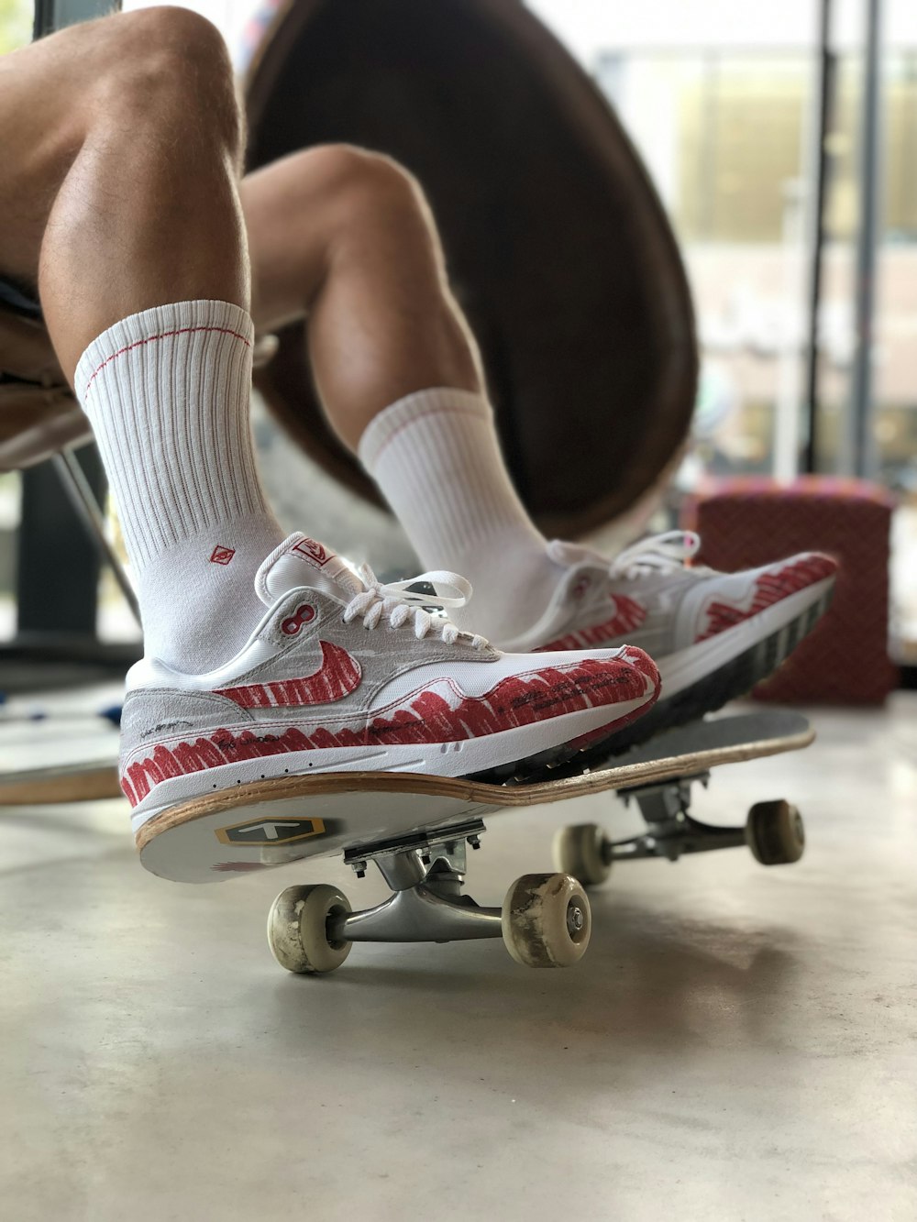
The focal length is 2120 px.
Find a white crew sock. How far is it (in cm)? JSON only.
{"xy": [183, 473], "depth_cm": 115.6}
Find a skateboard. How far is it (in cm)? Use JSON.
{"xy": [444, 839], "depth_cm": 121.7}
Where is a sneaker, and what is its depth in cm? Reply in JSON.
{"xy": [362, 692], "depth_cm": 113.5}
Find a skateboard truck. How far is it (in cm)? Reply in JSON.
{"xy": [429, 907], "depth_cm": 124.5}
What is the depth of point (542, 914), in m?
1.178
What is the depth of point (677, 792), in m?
1.488
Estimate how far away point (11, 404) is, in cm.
148.2
